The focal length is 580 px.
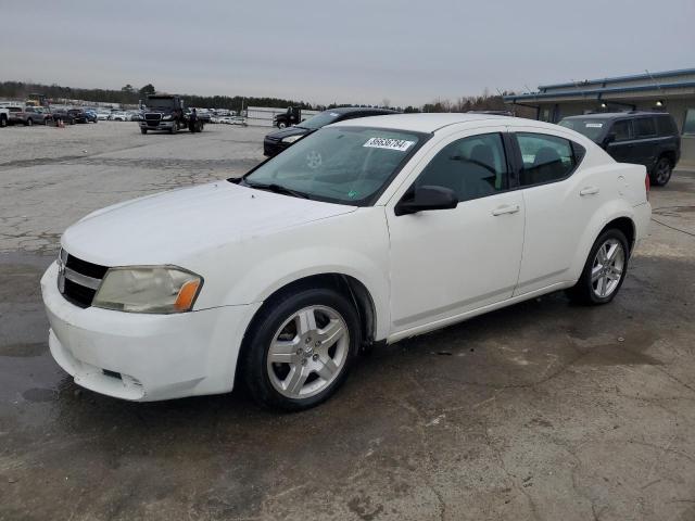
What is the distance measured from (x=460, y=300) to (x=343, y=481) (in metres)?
1.58

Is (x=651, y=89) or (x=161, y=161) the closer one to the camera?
(x=161, y=161)

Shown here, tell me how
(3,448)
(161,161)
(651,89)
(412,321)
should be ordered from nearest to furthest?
(3,448) → (412,321) → (161,161) → (651,89)

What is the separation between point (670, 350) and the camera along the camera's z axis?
425 centimetres

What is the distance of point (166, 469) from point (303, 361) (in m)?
0.88

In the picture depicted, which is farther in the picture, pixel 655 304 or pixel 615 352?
pixel 655 304

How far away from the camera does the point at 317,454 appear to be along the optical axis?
2881 mm

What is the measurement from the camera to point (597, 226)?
184 inches

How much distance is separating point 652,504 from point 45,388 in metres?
3.33

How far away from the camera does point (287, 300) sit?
9.92 feet

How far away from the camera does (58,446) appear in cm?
289

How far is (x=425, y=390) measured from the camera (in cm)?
356

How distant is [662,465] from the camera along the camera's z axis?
2834 millimetres

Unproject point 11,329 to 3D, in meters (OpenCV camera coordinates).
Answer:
(-2.52, 0.52, 4.32)

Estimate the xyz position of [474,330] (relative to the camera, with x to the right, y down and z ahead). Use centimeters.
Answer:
(99, 55, 451)

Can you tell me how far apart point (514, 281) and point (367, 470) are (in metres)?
1.97

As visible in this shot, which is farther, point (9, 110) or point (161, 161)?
point (9, 110)

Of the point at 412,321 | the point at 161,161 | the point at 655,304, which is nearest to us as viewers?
the point at 412,321

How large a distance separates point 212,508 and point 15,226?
671 cm

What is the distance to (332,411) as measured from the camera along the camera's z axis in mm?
3277

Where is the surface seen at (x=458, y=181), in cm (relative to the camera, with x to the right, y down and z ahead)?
(74, -52, 382)

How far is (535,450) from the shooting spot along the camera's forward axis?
2941 millimetres

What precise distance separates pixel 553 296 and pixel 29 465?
4400 mm
